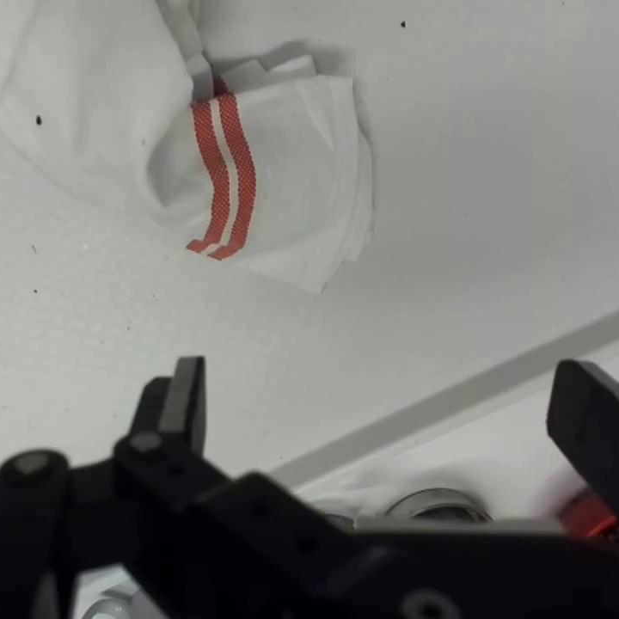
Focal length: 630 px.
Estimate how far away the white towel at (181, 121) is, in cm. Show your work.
Actual span ≈ 22.5 cm
Edges: (23, 44), (372, 214)
Span in the image = √((372 − 23)² + (214 − 44)²) = 388 px
Distance = focal length × actual span / span in the image = 630 × 22.5 / 388 = 36.5 cm
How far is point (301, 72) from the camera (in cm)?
36.1
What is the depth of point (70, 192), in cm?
38.1
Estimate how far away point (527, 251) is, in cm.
42.5
